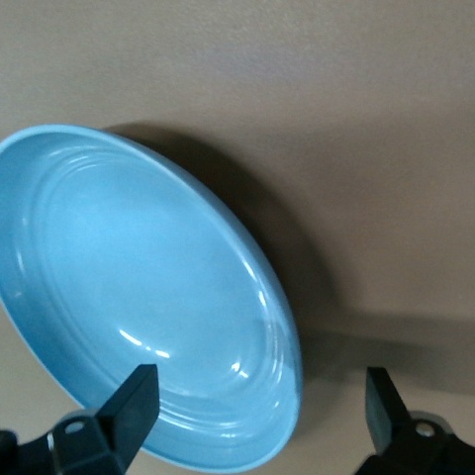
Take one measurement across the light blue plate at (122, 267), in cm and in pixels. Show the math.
True size: about 18.4 cm
Edge pixels: (5, 139), (279, 449)
Apparent size = sqrt((279 - 5)^2 + (449 - 139)^2) = 414 px
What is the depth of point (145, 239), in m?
0.191
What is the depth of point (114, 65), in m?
0.161
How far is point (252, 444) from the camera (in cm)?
20.9
